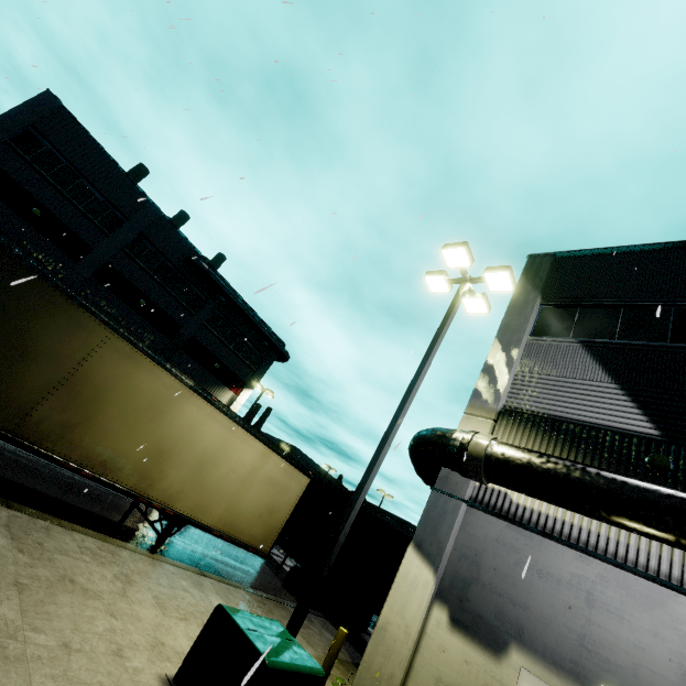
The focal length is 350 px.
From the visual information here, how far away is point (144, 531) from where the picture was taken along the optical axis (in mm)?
11096

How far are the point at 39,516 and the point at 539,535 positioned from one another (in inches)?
418

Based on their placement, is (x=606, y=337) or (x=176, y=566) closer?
(x=176, y=566)

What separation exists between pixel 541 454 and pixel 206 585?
8.81 meters

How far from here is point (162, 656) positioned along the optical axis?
5.18 metres

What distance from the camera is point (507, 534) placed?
8.46 meters

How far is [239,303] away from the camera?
31329mm

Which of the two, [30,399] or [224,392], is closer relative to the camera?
[30,399]

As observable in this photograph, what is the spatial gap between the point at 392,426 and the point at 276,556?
18.6 m

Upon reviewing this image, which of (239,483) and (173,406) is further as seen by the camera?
(239,483)

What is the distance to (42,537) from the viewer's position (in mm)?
6337

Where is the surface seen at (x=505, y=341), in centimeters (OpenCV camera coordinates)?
(556, -3, 1192)

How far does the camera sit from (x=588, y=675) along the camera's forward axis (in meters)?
6.39

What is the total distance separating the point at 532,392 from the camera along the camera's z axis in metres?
10.5

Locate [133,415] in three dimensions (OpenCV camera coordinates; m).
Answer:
(-4.70, 1.64, 7.99)

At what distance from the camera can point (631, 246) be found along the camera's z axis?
38.7ft

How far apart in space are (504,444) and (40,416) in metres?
9.93

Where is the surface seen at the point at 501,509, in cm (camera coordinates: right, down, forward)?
(404, 422, 888)

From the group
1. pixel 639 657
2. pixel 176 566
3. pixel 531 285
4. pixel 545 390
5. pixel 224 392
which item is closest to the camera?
pixel 639 657

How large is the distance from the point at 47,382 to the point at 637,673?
12.0 m

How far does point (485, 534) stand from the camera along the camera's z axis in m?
8.70

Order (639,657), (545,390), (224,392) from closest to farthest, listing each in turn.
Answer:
1. (639,657)
2. (545,390)
3. (224,392)

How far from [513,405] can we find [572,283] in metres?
5.31
